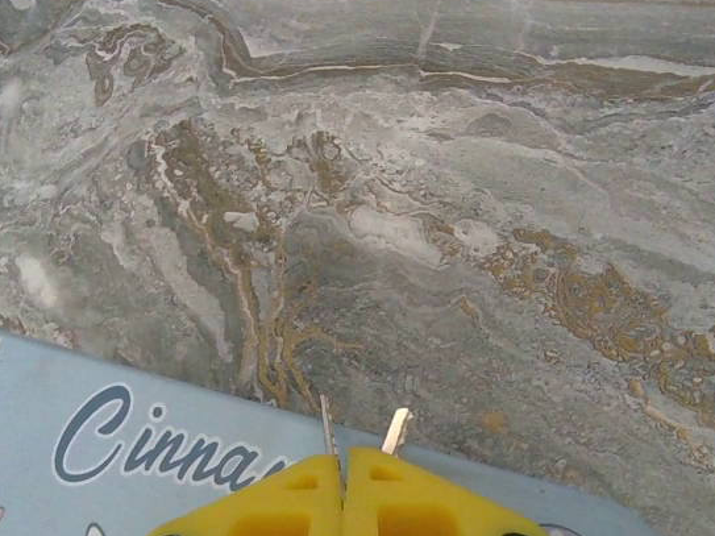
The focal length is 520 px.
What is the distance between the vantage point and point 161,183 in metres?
0.225

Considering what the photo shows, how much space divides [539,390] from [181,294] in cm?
13.9

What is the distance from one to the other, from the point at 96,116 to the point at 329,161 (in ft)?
0.405

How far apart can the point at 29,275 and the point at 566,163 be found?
0.750 ft

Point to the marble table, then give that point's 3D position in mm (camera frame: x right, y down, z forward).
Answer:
(440, 169), at (32, -38, 203)

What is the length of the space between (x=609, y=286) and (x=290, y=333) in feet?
0.369

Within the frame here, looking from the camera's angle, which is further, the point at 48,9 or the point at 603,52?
the point at 48,9

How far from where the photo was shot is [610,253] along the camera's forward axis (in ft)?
0.591

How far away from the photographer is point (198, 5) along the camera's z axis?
0.847 feet

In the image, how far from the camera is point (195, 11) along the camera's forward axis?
257 mm

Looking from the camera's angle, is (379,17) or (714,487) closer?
(714,487)

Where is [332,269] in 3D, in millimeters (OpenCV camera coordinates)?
(-10, 1, 197)

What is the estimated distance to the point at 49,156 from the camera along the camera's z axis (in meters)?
0.243

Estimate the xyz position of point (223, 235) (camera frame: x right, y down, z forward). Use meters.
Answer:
(-0.055, -0.013, 0.210)

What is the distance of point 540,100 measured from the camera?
20.5 centimetres

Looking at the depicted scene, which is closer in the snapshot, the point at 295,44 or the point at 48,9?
the point at 295,44

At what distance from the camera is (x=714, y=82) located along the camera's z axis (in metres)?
0.194

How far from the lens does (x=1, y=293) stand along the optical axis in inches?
8.69

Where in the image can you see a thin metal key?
[327,424]
